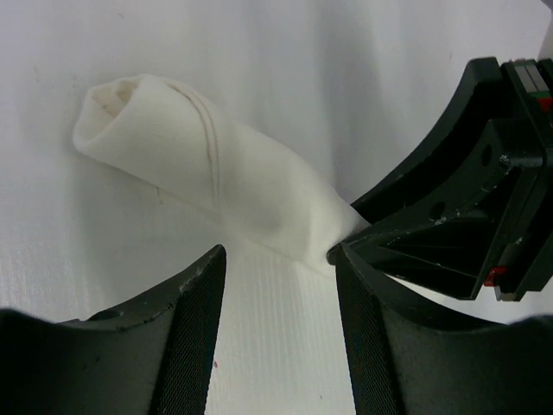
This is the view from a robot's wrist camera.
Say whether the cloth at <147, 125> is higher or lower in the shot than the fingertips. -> Higher.
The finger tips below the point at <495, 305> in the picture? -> No.
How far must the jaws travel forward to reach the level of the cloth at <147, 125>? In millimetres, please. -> 48 millimetres.
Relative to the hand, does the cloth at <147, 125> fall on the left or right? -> Left.
